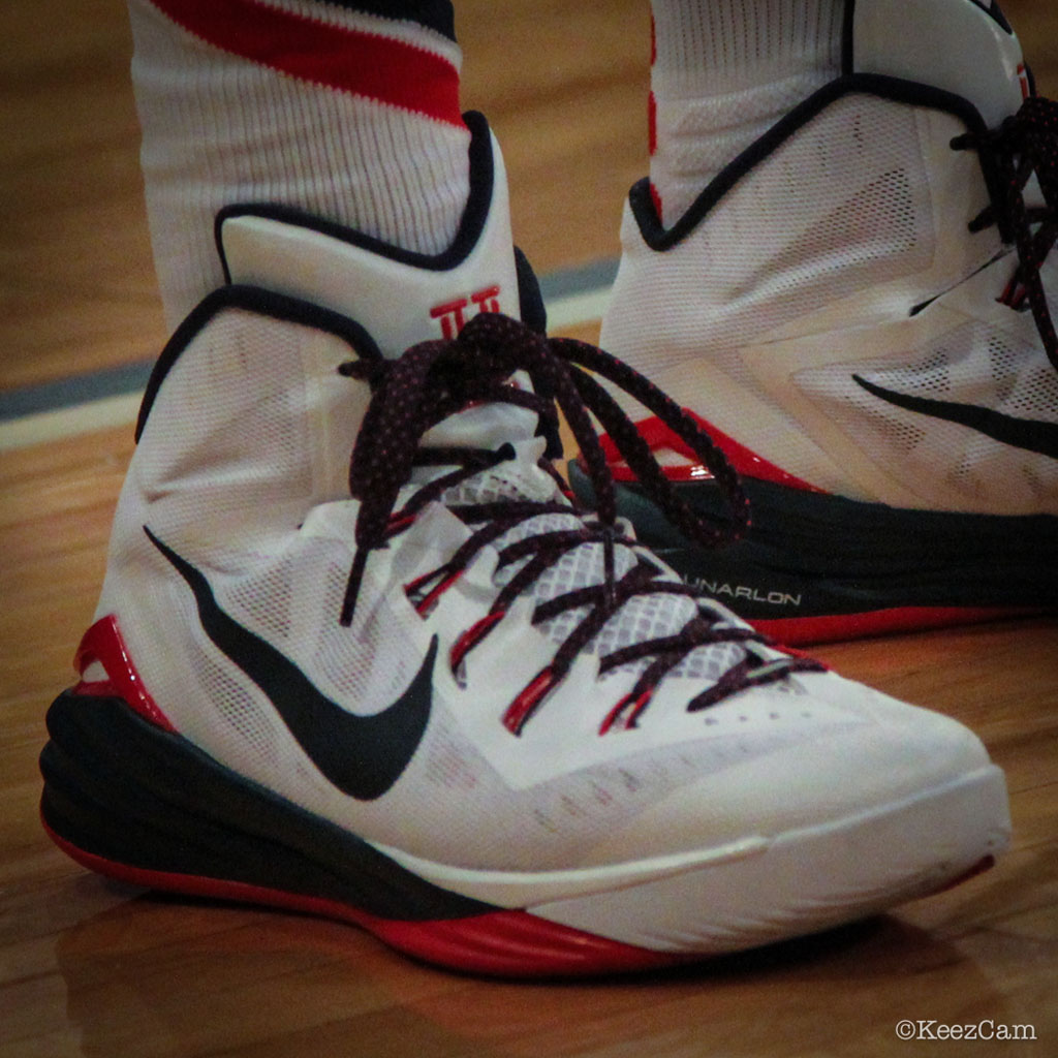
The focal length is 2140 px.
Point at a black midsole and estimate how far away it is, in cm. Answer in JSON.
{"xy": [209, 818], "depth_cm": 63.5}
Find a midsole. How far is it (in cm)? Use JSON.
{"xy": [685, 863], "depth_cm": 56.2}
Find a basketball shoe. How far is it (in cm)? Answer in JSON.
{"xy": [464, 644], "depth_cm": 60.0}
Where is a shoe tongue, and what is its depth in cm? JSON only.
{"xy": [384, 269], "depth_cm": 61.4}
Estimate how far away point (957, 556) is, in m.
0.796
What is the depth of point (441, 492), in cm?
62.4
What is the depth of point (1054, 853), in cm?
60.1
